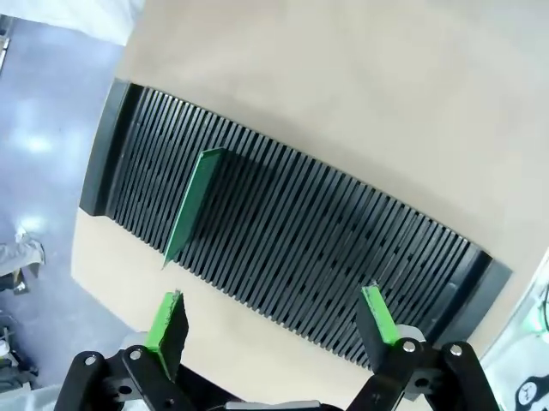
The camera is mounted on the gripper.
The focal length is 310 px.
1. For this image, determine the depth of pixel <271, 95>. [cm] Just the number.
32.1
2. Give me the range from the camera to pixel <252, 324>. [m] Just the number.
0.356
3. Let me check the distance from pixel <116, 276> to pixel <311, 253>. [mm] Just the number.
302
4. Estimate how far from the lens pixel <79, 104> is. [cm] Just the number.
150.2
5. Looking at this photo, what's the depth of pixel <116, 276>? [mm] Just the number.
420
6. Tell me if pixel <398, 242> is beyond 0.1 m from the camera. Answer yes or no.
yes
